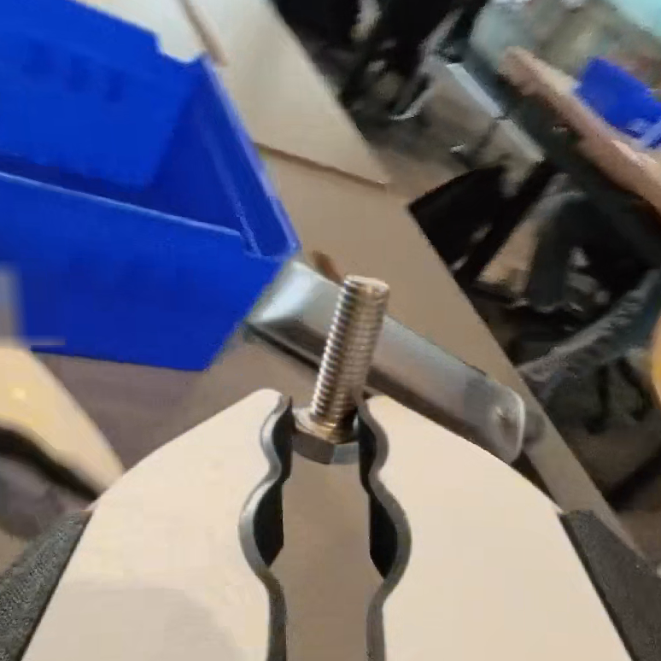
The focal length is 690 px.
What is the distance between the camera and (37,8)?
17.47 inches

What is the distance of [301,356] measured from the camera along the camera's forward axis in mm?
475

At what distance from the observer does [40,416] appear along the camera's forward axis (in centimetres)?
17.6

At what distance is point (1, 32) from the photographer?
0.44 metres

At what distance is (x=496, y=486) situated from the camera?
96mm

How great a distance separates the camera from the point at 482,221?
2.59 metres

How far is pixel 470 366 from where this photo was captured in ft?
1.80
